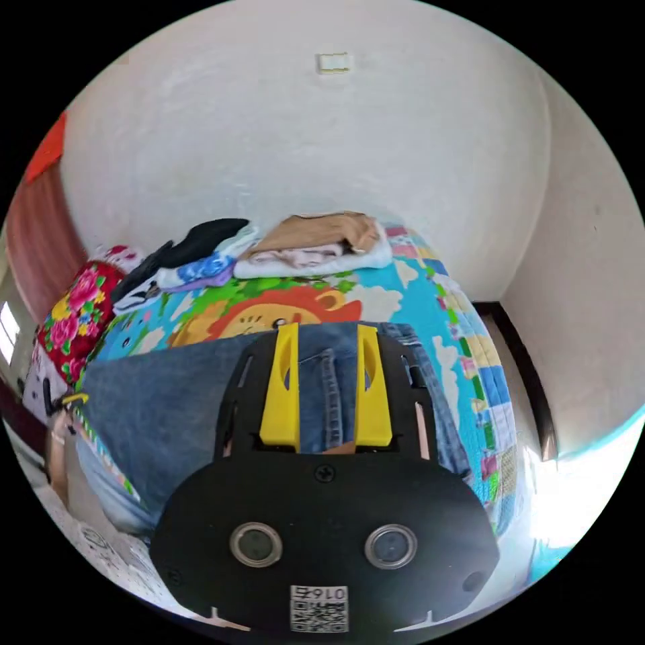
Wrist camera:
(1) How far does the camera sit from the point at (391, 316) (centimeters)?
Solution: Approximately 42.9 centimetres.
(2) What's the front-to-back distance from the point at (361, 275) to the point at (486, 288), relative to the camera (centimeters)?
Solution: The point at (486, 288) is farther by 54.0 centimetres.
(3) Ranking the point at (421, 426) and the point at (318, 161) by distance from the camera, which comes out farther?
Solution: My answer is the point at (318, 161).
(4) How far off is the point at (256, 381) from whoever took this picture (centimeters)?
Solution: Roughly 7.8 centimetres from the viewpoint.
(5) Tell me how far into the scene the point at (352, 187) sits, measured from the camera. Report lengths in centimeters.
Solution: I'd say 72.4 centimetres.
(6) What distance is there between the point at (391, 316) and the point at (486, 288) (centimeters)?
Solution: The distance is about 132.0 centimetres.
